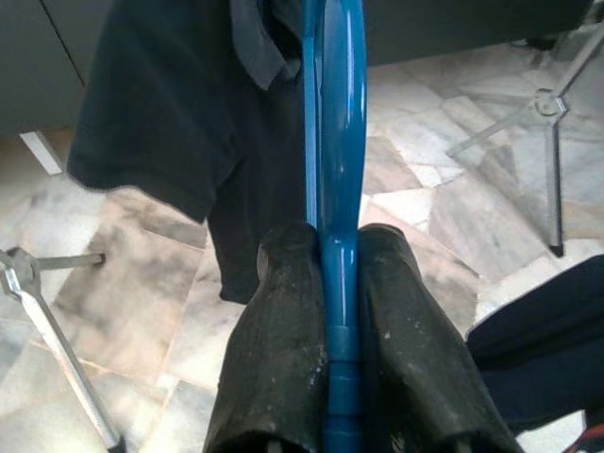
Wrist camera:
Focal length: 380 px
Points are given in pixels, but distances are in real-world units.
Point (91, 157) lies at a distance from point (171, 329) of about 24.7 inches.
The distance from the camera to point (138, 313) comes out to 32.8 inches.
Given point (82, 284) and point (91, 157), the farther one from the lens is point (82, 284).
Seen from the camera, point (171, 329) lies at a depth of 31.8 inches.
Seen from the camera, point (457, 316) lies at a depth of 33.1 inches.
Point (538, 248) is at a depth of 37.4 inches.
